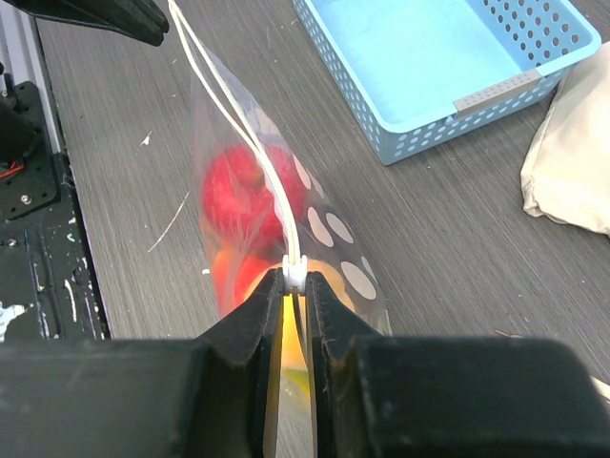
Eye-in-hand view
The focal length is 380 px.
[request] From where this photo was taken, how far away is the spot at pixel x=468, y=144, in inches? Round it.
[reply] 16 inches.
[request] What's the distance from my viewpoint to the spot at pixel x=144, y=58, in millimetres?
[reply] 502 millimetres.
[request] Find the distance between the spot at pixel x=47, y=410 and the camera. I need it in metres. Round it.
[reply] 0.03 metres.
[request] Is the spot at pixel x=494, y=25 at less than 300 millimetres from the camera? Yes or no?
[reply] No.
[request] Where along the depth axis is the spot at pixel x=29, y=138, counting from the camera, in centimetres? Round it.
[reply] 45 centimetres.
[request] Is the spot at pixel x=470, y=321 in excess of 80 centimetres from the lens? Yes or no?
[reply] No.
